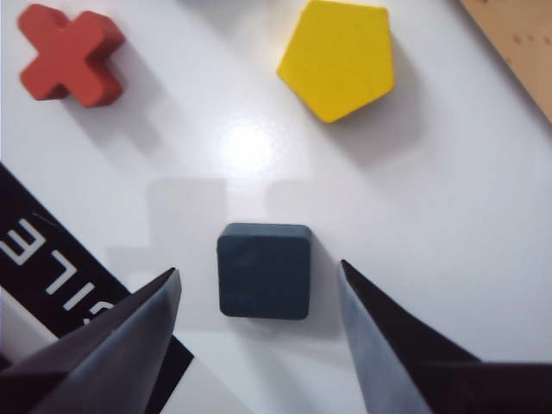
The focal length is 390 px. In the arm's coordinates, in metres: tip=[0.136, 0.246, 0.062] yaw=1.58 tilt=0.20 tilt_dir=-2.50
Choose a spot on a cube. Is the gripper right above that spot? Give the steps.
Cube: pixel (263, 268)
Spot straight below the gripper: (257, 275)
Gap right in the picture ~ 0.002 m
Gap up in the picture ~ 0.004 m
Picture right, in the arm's axes = (cos(yaw), sin(yaw)) = (cos(1.58), sin(1.58)) = (-0.009, 1.000)
Picture up, in the arm's axes = (-sin(yaw), cos(yaw)) = (-1.000, -0.009)
Move = gap right * picture right + gap up * picture up = 0.002 * (-0.009, 1.000) + 0.004 * (-1.000, -0.009) = (-0.004, 0.002) m
Goal = tip + move = (0.136, 0.246) + (-0.004, 0.002) = (0.132, 0.248) m
Distance to move = sqrt((-0.004)**2 + 0.002**2) = 0.004 m
Lined up (within 0.02 m)? 0.004 < 0.02, so yes
